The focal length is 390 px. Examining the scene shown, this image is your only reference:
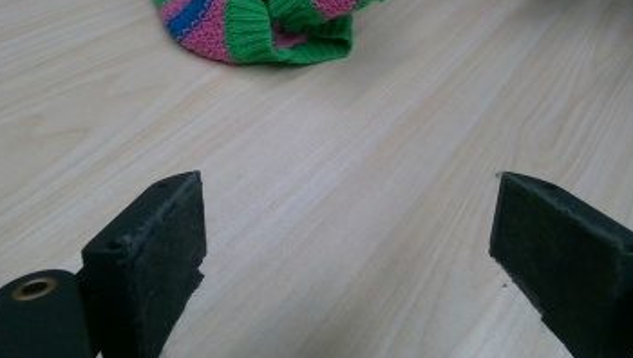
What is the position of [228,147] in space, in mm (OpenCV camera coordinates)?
(-40, -14, 177)

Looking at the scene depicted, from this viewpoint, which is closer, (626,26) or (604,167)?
(604,167)

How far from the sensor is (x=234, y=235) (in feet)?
0.499

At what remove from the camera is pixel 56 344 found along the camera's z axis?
50mm

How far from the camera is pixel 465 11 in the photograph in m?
0.274

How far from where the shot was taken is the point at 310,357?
0.131 meters

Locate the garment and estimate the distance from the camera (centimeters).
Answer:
(266, 2), 20.2 centimeters

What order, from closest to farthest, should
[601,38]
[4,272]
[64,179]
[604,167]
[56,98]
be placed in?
[4,272] < [64,179] < [56,98] < [604,167] < [601,38]

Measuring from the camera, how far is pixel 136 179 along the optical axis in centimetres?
16.1

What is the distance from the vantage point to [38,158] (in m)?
0.161

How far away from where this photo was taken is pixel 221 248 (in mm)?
148

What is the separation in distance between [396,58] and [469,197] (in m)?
0.099

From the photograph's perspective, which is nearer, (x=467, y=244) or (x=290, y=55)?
(x=467, y=244)

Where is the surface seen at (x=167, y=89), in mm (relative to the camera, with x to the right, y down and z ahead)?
(-74, -44, 192)

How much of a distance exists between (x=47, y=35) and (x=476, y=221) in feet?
0.770

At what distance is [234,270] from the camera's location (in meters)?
0.144

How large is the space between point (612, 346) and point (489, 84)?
19.2cm

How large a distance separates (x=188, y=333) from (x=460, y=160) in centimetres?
14.1
